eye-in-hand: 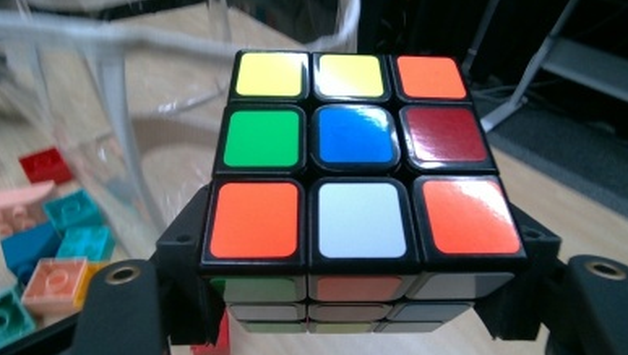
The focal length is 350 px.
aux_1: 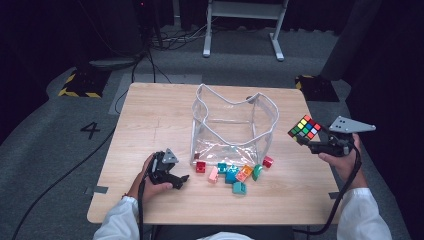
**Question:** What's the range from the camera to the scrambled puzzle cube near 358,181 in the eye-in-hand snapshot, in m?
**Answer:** 0.069

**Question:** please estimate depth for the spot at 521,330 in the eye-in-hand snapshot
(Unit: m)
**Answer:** 0.073

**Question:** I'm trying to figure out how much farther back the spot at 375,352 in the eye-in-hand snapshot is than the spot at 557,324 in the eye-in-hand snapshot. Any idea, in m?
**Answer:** 0.193

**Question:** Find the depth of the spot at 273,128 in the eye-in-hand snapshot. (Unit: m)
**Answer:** 0.075

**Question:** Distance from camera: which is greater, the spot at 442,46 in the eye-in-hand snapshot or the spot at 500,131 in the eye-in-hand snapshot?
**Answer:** spot at 442,46 in the eye-in-hand snapshot

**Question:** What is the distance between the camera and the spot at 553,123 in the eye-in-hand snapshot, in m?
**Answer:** 1.772

